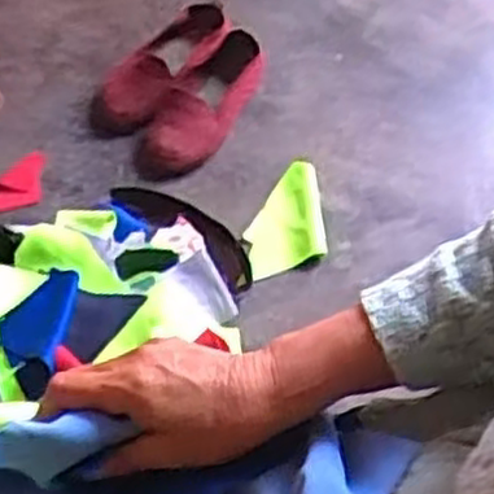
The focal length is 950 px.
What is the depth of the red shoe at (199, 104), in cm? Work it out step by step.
Edge pixels: (253, 36), (153, 180)
Actual span across the view ≈ 22.1 cm
Span in pixels = √((253 - 153)² + (180 - 36)²) = 175 px
Distance = focal length × actual span / span in pixels = 950 × 22.1 / 175 = 120.0 cm
